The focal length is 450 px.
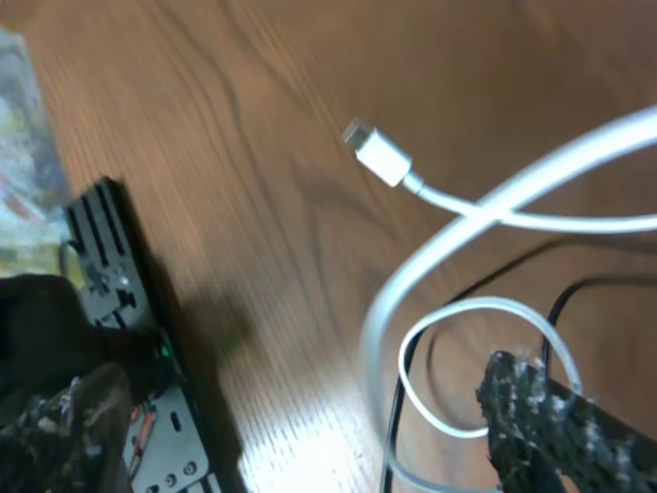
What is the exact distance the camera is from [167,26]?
492 millimetres

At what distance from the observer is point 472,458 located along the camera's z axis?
29.0cm

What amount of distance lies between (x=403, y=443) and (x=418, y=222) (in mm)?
156

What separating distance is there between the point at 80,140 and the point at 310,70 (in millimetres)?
285

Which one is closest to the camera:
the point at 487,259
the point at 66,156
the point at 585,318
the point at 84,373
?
the point at 84,373

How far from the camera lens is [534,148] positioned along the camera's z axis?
1.078 feet

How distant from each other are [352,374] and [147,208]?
26.0cm

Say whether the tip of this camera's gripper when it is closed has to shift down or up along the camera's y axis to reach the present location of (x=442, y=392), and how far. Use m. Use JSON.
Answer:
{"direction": "down", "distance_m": 0.064}

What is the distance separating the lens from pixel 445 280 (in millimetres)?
324

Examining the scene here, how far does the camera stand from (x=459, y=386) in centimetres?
30.3

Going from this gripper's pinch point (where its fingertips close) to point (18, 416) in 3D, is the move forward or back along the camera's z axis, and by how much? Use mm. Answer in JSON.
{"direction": "forward", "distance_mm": 127}

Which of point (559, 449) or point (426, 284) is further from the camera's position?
point (426, 284)

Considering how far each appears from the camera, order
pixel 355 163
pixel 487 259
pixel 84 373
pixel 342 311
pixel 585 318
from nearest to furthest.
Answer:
1. pixel 84 373
2. pixel 585 318
3. pixel 487 259
4. pixel 342 311
5. pixel 355 163

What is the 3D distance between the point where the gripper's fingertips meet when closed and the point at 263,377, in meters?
0.27

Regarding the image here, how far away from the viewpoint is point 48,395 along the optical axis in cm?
23.4

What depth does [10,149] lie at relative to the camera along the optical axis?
0.76m

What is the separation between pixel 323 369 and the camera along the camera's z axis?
33.5 centimetres

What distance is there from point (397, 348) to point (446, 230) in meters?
0.09

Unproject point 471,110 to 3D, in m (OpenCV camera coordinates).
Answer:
(0.110, -0.105, 0.351)

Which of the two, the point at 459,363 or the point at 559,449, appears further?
the point at 459,363

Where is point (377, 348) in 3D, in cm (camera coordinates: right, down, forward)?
(3.5, 7.4, 32.6)

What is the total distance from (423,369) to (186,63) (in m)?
0.39

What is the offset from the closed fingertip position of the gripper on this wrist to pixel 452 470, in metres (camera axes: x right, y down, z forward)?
(0.087, 0.110, 0.197)

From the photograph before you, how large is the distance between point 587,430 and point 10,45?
2.699 ft

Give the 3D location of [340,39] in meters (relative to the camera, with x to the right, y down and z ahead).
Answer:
(0.010, -0.191, 0.409)

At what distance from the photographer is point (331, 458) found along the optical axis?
0.32 meters
